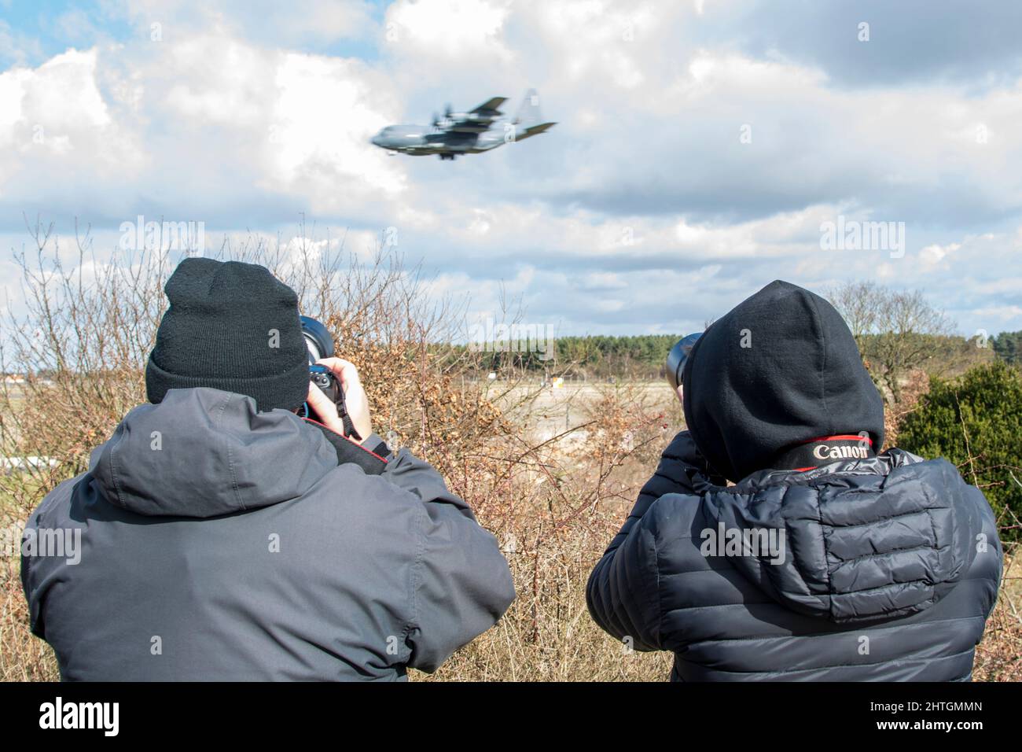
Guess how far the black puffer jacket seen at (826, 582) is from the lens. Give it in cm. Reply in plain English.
The black puffer jacket seen at (826, 582) is at a depth of 150.3 centimetres.
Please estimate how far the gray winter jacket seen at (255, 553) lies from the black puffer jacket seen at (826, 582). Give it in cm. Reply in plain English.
The 3D distance between the gray winter jacket seen at (255, 553) and the black puffer jacket seen at (826, 582) comes to 78.3 centimetres.
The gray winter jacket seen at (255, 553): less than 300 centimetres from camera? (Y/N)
Y
